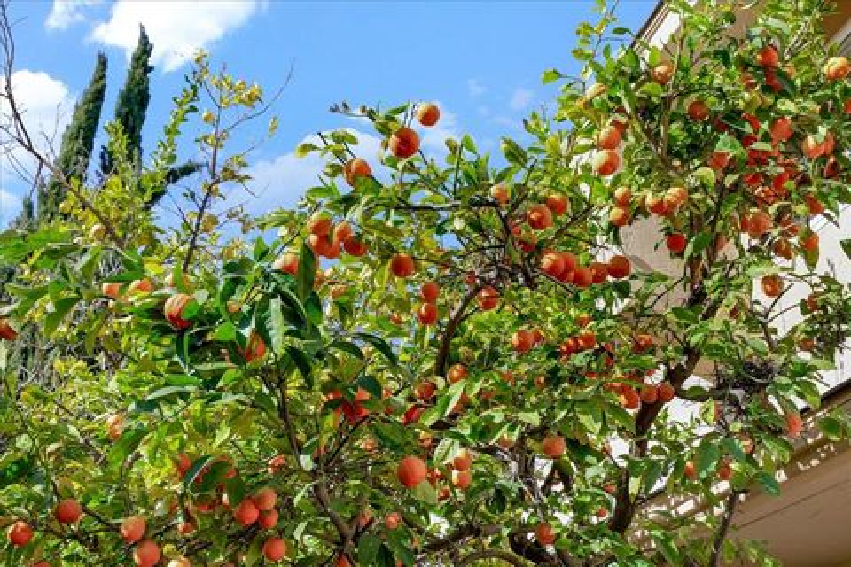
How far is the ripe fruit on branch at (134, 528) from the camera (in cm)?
286.5
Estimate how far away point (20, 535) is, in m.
2.799
